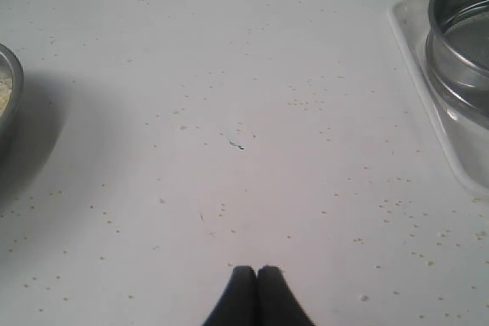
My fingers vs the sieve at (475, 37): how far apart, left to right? Approximately 8.0in to the right.
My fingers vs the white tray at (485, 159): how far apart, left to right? Approximately 6.5in to the right.
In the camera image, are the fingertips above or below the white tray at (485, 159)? In the camera image, the fingertips are below the white tray at (485, 159).
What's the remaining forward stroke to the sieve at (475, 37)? 12.1in more.
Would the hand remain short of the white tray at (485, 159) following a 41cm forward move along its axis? nope
